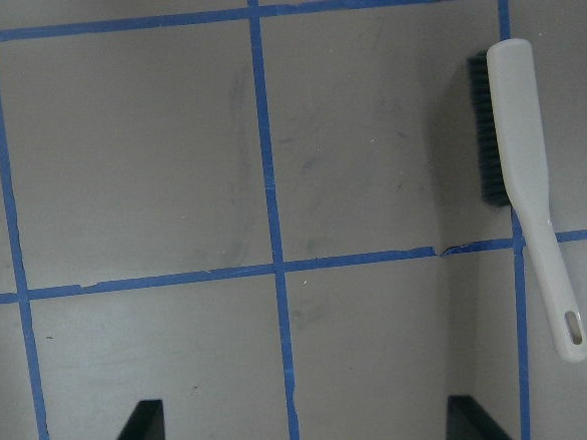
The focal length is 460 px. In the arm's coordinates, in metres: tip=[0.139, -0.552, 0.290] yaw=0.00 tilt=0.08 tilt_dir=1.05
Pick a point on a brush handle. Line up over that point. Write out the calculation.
Brush handle: pixel (510, 57)
Going straight down, the gripper lands at: (270, 293)
Offset right in the image ≈ 0.203 m
Offset up in the image ≈ 0.205 m
Image right, in the arm's axes = (cos(yaw), sin(yaw)) = (cos(0.00), sin(0.00)) = (1.000, 0.000)
Image up, in the arm's axes = (-sin(yaw), cos(yaw)) = (0.000, 1.000)
Move = offset right × image right + offset up × image up = 0.203 × (1.000, 0.000) + 0.205 × (0.000, 1.000) = (0.203, 0.205) m
Target = tip + move = (0.139, -0.552) + (0.203, 0.205) = (0.342, -0.347) m
Distance to move = √(0.203² + 0.205²) = 0.289 m
Already lined up (within 0.02 m)? 0.289 ≥ 0.02, so no
